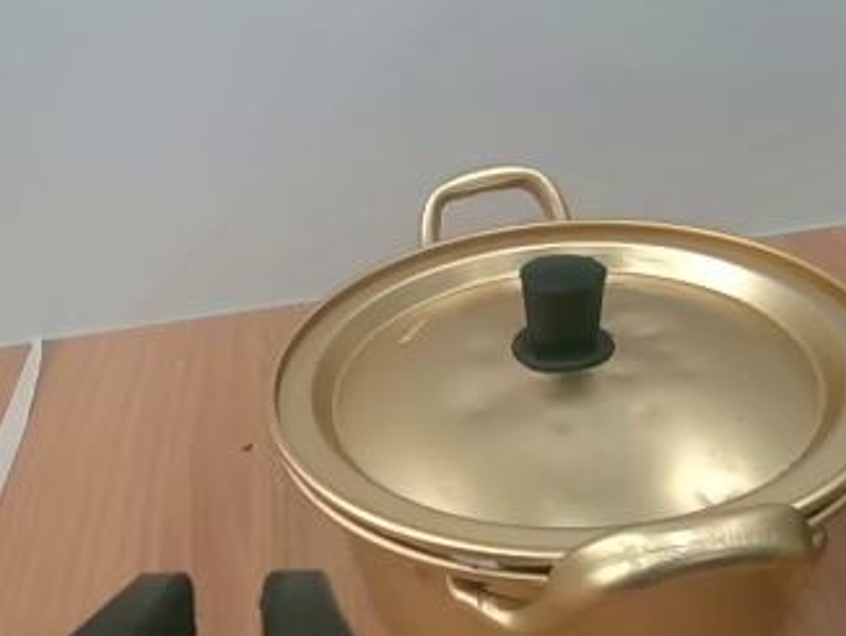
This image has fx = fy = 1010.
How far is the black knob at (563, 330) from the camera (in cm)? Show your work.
Real size ≈ 3.2 cm
Edge pixels: (563, 255), (563, 372)
Size in pixels = 372 − 255 = 117 px
Depth = focal length × real size / size in pixels = 1010 × 3.2 / 117 = 27.6 cm
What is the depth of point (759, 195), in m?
0.483
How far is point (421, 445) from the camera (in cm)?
26.3
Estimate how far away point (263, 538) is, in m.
0.353
